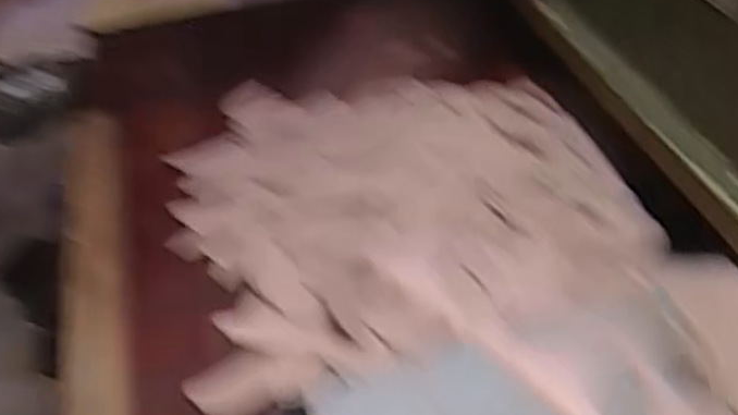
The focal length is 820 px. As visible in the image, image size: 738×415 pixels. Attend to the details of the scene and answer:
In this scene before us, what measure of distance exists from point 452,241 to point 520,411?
0.440ft

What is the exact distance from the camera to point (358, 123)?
2.281 ft

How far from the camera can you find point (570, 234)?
567 mm

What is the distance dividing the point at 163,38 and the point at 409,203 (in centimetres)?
39.9

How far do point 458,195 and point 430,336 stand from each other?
0.124m

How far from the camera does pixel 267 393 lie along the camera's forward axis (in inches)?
20.18

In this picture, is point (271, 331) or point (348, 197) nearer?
point (271, 331)

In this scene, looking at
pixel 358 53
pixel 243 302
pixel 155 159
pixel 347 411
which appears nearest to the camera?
pixel 347 411

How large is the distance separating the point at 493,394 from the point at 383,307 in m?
0.089

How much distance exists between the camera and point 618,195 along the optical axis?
23.67 inches

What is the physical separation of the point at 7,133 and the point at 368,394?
1.957ft

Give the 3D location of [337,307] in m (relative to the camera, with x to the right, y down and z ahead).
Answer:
(-0.019, 0.064, 0.542)

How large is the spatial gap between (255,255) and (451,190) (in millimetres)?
146

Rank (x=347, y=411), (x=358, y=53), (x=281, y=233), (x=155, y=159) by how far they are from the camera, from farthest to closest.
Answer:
(x=358, y=53)
(x=155, y=159)
(x=281, y=233)
(x=347, y=411)

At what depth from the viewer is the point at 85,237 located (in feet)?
2.073

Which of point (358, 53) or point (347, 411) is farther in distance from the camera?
point (358, 53)

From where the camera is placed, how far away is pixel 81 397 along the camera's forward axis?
1.688 ft

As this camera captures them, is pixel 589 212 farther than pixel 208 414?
Yes

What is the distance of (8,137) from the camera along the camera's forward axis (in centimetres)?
91.2

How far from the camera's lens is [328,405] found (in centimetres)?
50.3

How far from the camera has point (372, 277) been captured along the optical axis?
0.536m

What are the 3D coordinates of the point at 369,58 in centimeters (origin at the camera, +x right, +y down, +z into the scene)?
(0.1, -14.7, 80.9)

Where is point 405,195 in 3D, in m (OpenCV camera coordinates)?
(0.027, -0.009, 0.605)
